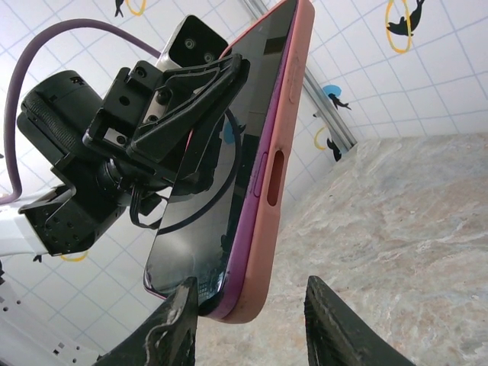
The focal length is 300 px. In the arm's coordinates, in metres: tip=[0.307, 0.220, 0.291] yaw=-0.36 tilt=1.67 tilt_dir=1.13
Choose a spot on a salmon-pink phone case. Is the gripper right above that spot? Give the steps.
Salmon-pink phone case: at (286, 138)
Going straight down, the gripper lands at: (253, 292)
Offset right in the image ≈ 0.037 m
Offset up in the image ≈ 0.033 m
Image right, in the arm's axes = (cos(yaw), sin(yaw)) = (cos(-0.36), sin(-0.36)) = (0.936, -0.352)
Image up, in the arm's axes = (-sin(yaw), cos(yaw)) = (0.352, 0.936)
Move = offset right × image right + offset up × image up = 0.037 × (0.936, -0.352) + 0.033 × (0.352, 0.936) = (0.046, 0.018) m
Goal = tip + move = (0.307, 0.220) + (0.046, 0.018) = (0.353, 0.238) m
Distance to move = √(0.046² + 0.018²) = 0.049 m
Lined up (within 0.02 m)? 0.049 ≥ 0.02, so no
